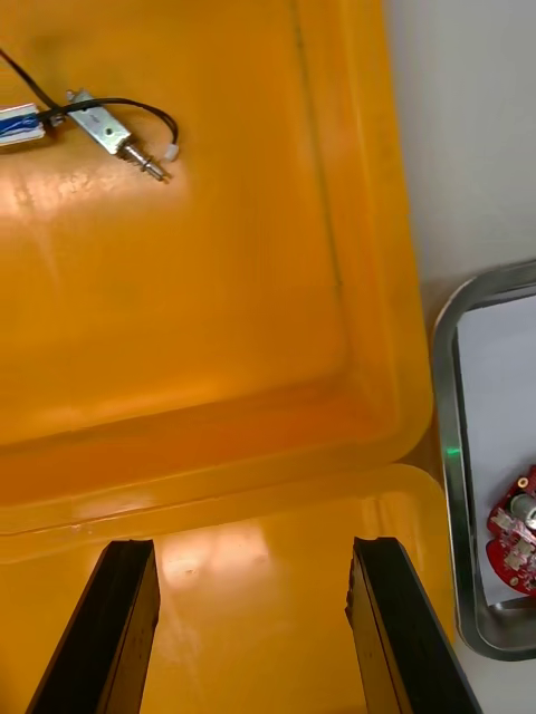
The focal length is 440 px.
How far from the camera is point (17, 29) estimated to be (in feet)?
0.678

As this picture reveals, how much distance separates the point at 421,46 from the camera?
8.40 inches

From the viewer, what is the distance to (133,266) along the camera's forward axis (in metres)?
0.237

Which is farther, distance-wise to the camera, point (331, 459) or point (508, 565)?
point (508, 565)

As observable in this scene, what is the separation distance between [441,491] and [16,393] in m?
0.236

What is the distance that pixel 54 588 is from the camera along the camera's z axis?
0.291 m

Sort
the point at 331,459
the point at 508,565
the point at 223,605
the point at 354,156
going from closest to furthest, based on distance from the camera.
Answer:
the point at 354,156, the point at 331,459, the point at 508,565, the point at 223,605

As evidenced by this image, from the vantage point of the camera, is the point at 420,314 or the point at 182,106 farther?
the point at 182,106

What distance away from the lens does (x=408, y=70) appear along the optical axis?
0.709ft

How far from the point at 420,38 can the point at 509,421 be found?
0.216 metres

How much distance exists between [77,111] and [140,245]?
2.67 inches

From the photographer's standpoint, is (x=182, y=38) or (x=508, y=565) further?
(x=508, y=565)

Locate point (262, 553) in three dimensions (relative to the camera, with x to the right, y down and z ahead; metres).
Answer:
(0.004, 0.137, 0.287)

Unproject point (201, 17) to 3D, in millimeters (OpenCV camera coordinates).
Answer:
(-27, -157, 207)

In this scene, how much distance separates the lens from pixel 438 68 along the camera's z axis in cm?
21.6

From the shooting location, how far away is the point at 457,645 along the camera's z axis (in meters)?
0.315

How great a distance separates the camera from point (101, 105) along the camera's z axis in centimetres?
20.2

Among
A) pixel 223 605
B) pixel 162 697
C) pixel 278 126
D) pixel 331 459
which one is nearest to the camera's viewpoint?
pixel 331 459

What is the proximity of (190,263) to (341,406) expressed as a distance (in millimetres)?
110

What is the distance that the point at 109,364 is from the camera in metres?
0.252

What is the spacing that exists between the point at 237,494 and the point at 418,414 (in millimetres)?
89

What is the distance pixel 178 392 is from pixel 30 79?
6.88 inches

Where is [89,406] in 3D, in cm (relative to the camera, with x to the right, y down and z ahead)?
(-9.9, 3.6, 25.8)
